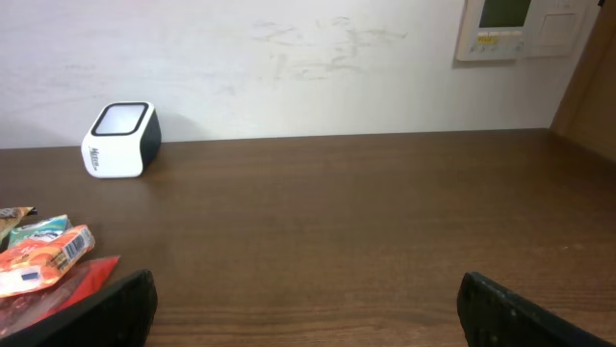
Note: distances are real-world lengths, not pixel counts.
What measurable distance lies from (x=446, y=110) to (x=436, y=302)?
461 millimetres

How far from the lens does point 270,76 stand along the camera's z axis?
580 millimetres

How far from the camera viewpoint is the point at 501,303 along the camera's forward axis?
0.07 metres

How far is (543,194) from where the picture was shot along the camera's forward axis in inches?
17.75

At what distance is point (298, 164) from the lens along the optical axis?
53.5 centimetres

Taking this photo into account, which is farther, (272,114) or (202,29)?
(272,114)

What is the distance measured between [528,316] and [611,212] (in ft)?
1.63

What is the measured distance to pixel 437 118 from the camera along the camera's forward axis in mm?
647

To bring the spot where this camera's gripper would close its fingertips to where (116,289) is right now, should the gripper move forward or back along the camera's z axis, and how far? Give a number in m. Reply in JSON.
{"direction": "back", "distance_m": 0.018}

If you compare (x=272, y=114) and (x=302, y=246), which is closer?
(x=302, y=246)

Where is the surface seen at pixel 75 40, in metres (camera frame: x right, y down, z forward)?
(-0.390, -0.225, 0.525)

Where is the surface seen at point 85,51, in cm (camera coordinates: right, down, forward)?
(-38.1, -20.9, 53.5)

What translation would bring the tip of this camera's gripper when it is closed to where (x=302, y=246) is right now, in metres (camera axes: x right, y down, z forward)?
(-0.003, 0.050, 0.262)

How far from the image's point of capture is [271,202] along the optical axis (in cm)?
43.4

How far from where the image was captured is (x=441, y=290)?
0.30 m

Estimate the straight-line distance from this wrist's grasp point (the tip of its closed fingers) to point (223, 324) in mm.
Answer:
215

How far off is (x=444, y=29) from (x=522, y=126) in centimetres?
29.2

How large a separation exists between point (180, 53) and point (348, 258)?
455mm

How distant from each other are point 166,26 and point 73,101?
0.765 ft

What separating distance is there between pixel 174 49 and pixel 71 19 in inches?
6.48

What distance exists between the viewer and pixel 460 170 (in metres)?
0.51

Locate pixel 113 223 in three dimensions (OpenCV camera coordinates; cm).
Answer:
(-24.7, 6.5, 39.9)

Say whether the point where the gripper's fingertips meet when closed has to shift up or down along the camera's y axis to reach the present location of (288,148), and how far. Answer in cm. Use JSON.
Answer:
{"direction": "up", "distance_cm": 7.8}

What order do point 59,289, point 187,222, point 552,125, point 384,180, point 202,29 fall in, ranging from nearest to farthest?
point 59,289, point 187,222, point 384,180, point 202,29, point 552,125

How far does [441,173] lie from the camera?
0.50 meters

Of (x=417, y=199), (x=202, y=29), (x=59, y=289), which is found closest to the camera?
(x=59, y=289)

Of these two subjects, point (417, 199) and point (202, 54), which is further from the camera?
point (202, 54)
